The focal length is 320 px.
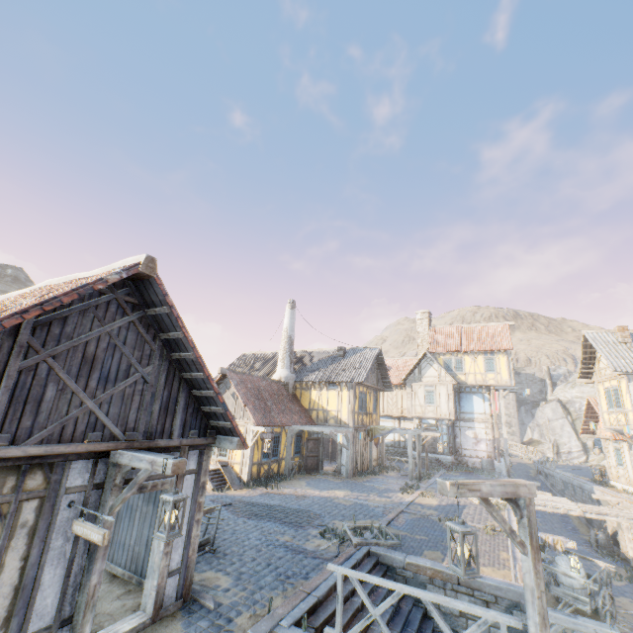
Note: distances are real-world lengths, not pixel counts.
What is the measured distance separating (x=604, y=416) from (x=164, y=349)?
26.4 metres

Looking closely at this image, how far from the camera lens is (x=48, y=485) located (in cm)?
452

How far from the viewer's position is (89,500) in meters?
4.96

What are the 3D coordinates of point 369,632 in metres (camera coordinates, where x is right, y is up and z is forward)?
(1.15, -6.89, 6.90)

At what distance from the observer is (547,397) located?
5672 centimetres

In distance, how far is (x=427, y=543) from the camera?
10.2m

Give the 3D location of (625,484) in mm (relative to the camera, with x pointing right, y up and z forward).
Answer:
(21133, -11463, 21641)

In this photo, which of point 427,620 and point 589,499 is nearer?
point 427,620

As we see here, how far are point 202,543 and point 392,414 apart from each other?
2549 cm

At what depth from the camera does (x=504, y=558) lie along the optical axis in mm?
9492

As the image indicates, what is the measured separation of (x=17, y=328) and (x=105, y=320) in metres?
1.10

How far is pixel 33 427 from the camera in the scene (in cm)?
423

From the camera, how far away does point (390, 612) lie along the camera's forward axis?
7652mm

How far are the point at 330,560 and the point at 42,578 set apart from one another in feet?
21.6

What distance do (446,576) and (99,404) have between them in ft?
31.1

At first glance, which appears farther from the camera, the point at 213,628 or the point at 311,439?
the point at 311,439

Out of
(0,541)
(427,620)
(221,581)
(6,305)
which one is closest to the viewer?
(0,541)

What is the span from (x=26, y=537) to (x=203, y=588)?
402cm

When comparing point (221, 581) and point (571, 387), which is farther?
point (571, 387)

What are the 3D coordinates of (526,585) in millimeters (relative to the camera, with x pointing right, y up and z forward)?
(2918, -3728, 4395)

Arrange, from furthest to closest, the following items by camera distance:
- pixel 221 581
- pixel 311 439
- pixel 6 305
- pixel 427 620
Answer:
pixel 311 439
pixel 427 620
pixel 221 581
pixel 6 305

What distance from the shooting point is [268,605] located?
638 centimetres

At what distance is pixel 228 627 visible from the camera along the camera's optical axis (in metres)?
5.67
